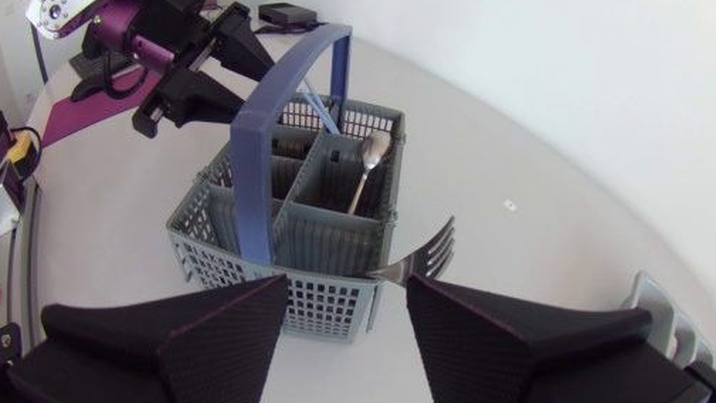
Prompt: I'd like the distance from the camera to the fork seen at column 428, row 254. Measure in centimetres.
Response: 16.2 centimeters

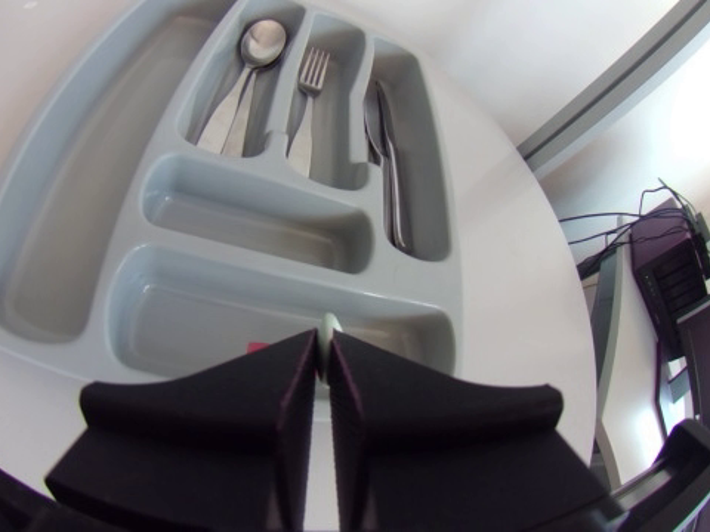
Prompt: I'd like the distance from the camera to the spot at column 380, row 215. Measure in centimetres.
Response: 19.9 centimeters

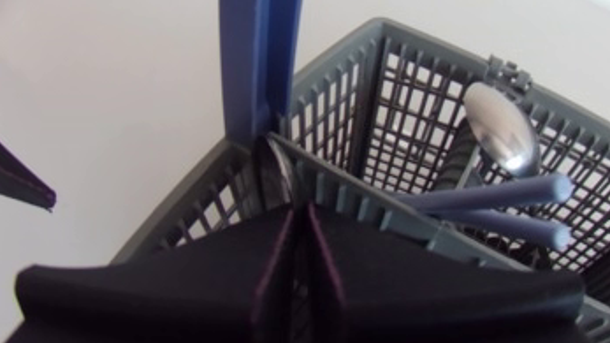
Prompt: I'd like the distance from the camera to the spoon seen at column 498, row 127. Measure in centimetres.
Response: 12.0 centimeters

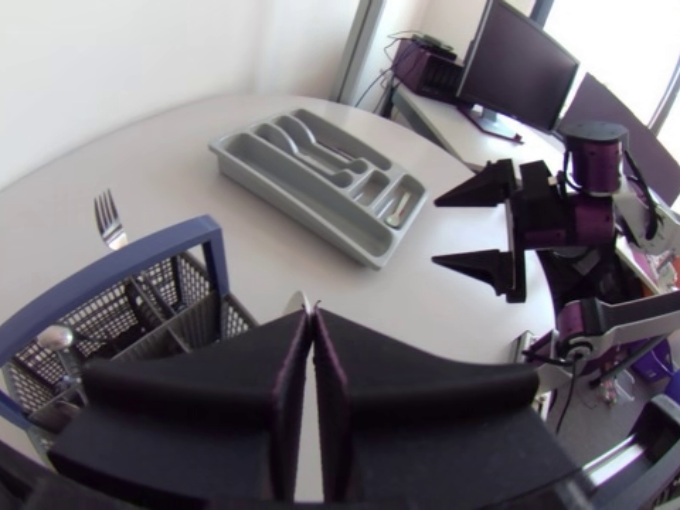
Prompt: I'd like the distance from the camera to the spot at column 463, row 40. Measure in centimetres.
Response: 162.1 centimeters

